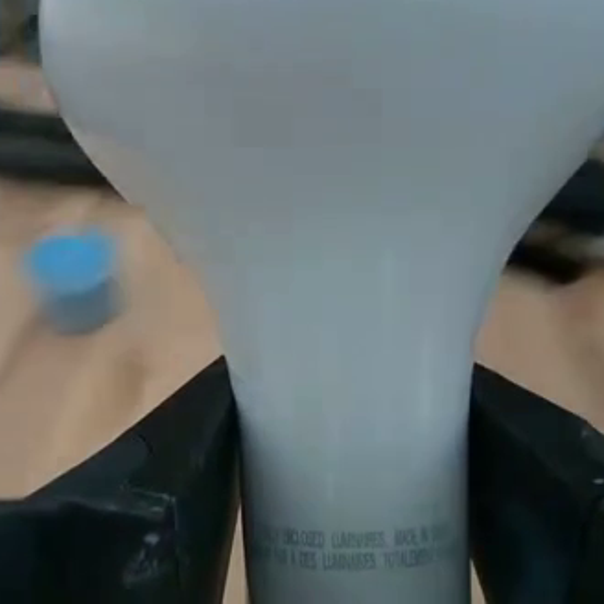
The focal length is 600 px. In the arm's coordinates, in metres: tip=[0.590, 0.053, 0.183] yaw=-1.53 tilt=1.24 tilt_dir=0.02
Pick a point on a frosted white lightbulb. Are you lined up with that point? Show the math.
Frosted white lightbulb: at (356, 91)
Spot straight below the gripper: below the image
Error right in the image ≈ -0.008 m
Error up in the image ≈ -0.011 m (measured parallel to the ground, though from here the point appears above the landing spot)
Image right, in the arm's axes = (cos(yaw), sin(yaw)) = (cos(-1.53), sin(-1.53)) = (0.041, -0.999)
Image up, in the arm's axes = (-sin(yaw), cos(yaw)) = (0.999, 0.041)
Move = error right × image right + error up × image up = -0.008 × (0.041, -0.999) + (-0.011) × (0.999, 0.041) = (-0.011, 0.008) m
New position = tip + move = (0.590, 0.053) + (-0.011, 0.008) = (0.579, 0.061) m
Distance to move = √((-0.011)² + 0.008²) = 0.014 m
Lined up (within 0.02 m)? 0.014 < 0.02, so yes
